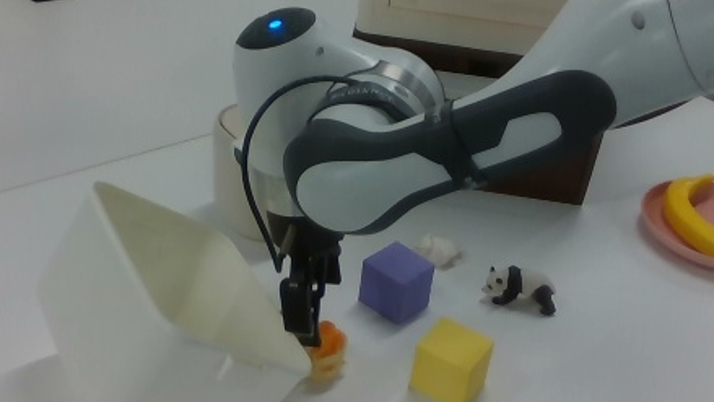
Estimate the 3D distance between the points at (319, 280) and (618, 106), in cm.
38.4
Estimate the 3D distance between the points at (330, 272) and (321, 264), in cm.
9.8
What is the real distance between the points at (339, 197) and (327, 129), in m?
0.053
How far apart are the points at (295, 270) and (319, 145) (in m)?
0.238
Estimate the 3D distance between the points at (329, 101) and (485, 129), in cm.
15.0
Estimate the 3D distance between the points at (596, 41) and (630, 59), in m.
0.025
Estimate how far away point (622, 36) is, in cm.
66.1
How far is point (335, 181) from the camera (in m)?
0.738
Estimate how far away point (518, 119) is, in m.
0.681
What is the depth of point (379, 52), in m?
0.819
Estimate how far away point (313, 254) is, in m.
0.938
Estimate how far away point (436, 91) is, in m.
0.823
